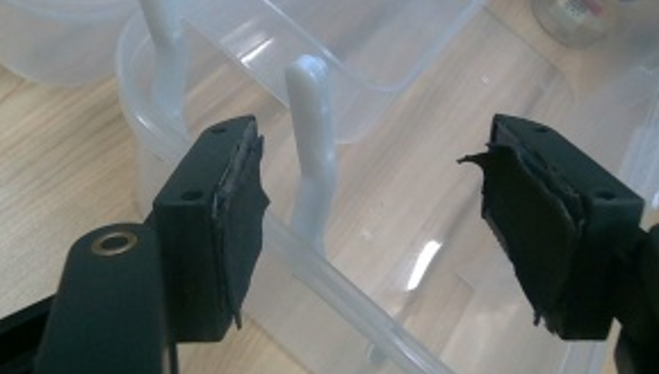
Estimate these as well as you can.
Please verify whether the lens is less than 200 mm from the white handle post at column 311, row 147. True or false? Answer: true
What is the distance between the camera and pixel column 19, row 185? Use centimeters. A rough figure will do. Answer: about 22 cm
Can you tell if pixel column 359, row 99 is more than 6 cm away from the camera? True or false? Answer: true
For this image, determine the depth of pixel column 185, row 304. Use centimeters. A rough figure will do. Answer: about 8 cm
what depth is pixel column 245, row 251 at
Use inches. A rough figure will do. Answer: about 4 in
